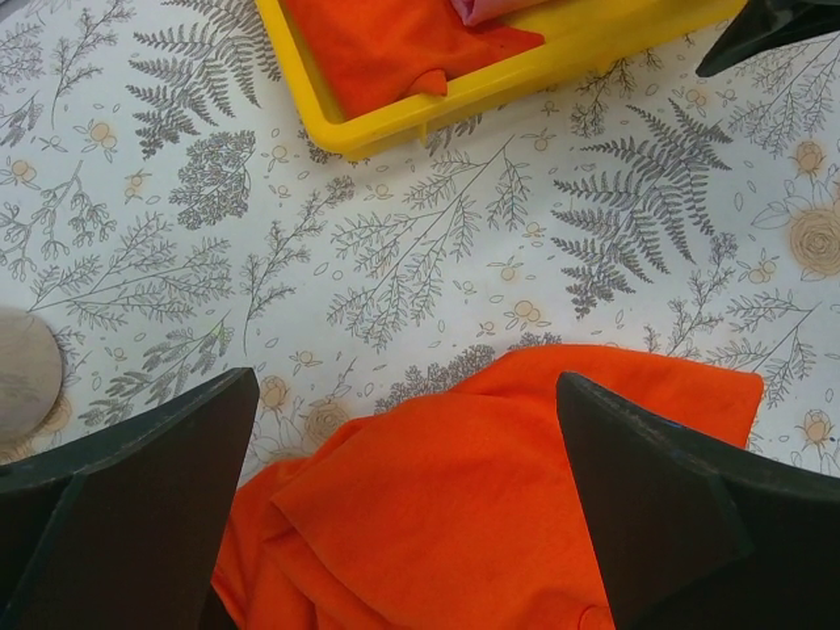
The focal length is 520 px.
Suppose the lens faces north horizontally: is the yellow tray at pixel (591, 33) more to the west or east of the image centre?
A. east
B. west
A. east

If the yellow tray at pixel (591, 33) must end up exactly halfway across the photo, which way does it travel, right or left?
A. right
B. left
B. left

